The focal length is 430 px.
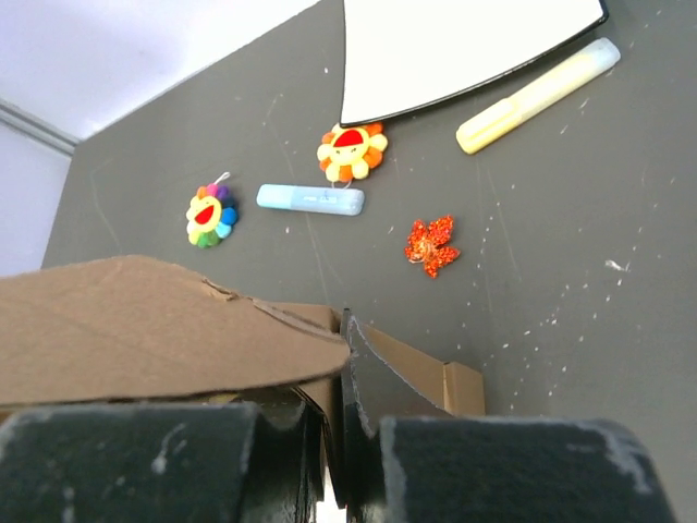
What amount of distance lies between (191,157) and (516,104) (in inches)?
15.95

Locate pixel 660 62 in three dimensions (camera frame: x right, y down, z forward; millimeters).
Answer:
(206, -134, 279)

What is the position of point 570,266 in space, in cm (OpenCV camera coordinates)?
(14.1, 0.1, 26.9)

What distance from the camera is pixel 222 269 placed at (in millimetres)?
445

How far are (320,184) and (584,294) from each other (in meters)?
0.245

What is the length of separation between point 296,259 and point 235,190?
0.138 m

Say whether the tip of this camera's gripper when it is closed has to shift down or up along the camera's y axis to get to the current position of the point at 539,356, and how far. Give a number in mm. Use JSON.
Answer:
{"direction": "down", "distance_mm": 36}

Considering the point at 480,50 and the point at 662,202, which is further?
the point at 480,50

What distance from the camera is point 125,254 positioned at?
0.560 meters

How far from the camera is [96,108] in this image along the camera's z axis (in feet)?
2.379

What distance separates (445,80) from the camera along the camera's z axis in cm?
35.0

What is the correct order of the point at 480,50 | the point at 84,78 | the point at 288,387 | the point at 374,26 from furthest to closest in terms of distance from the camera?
the point at 84,78 > the point at 374,26 > the point at 480,50 > the point at 288,387

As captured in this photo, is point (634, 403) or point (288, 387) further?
point (634, 403)

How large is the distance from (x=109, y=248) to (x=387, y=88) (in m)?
0.442

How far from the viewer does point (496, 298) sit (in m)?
0.288

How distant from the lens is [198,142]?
552 mm

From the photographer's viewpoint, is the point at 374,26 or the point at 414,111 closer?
the point at 414,111

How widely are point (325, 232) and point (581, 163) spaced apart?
208mm

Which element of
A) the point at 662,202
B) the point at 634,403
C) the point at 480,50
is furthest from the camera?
the point at 480,50

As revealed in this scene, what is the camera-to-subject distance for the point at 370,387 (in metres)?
0.085

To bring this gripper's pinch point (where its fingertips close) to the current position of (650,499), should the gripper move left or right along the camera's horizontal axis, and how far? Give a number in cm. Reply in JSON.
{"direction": "right", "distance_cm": 2.5}

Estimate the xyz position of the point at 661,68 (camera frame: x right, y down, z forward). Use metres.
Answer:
(0.206, -0.129, 0.277)

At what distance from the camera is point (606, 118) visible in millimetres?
286

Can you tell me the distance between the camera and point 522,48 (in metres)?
0.318

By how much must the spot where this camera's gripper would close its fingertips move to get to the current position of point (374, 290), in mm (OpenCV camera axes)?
(24, 0, 192)

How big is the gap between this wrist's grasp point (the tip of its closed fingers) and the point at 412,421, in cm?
11.7

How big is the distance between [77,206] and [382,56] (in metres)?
0.565
